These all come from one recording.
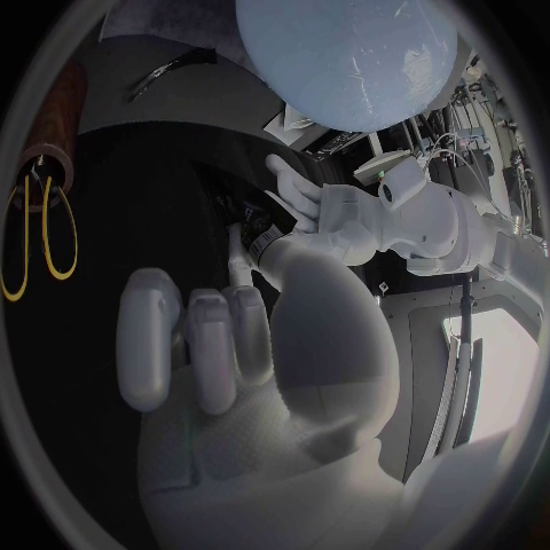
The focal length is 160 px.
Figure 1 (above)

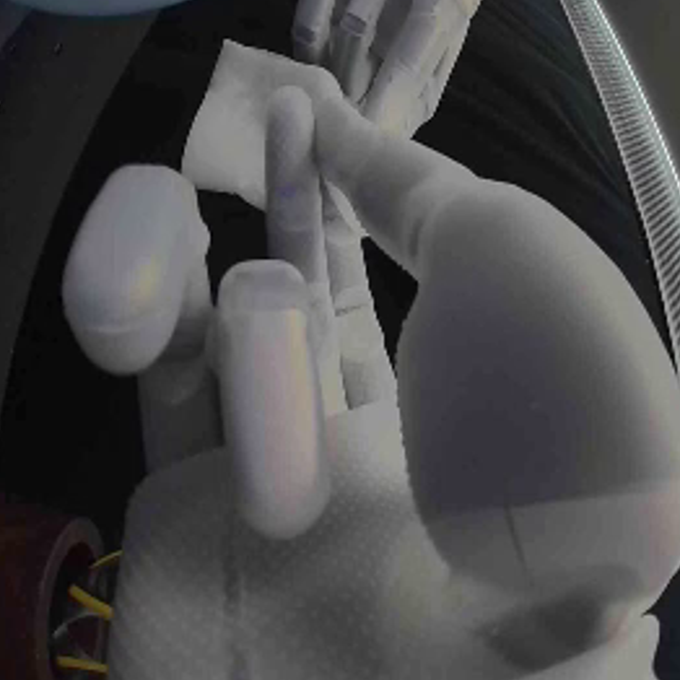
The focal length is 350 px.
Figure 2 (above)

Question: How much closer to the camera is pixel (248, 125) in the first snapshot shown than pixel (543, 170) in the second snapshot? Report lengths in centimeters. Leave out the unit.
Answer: 67.2

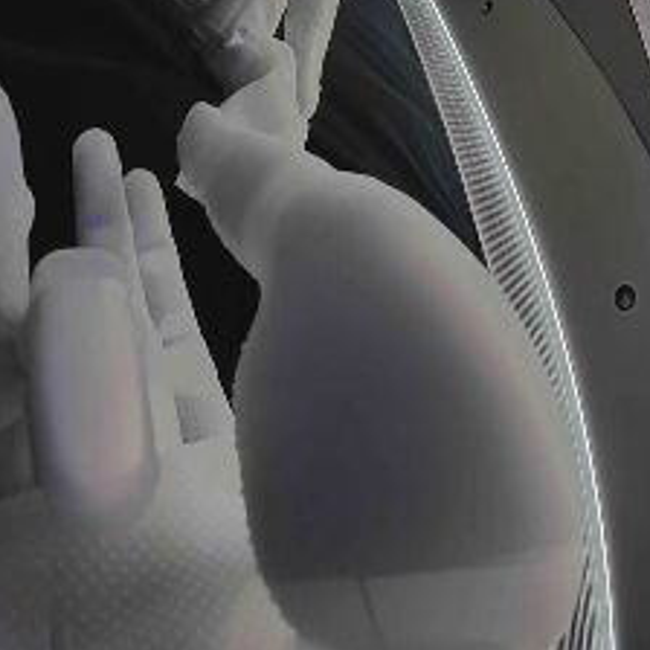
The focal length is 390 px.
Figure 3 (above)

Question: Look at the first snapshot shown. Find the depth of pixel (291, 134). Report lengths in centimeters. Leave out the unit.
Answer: 37.7

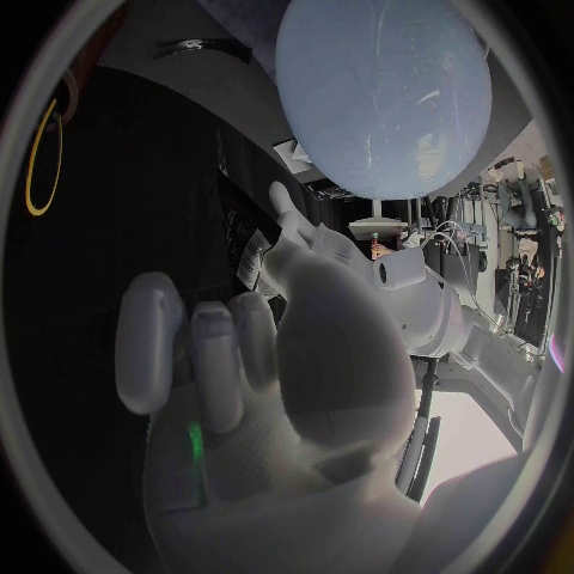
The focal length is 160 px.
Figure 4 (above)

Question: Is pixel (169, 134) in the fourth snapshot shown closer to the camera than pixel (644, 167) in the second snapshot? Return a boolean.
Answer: true

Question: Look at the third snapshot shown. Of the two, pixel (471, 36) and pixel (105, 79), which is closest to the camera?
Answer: pixel (105, 79)

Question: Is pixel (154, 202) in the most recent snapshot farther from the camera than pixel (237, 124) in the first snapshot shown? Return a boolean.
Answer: true

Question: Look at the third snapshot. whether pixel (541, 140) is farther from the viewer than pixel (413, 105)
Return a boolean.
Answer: false

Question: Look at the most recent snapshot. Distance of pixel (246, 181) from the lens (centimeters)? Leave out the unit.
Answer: 69.6

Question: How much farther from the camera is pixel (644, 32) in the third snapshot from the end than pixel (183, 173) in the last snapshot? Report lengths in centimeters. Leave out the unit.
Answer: 53.7

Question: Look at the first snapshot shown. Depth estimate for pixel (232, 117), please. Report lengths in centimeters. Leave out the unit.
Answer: 25.5

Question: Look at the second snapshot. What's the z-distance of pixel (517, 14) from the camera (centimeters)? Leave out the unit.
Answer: 119.3

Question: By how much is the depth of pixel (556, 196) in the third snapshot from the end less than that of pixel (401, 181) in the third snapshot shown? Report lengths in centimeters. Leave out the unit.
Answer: 40.7

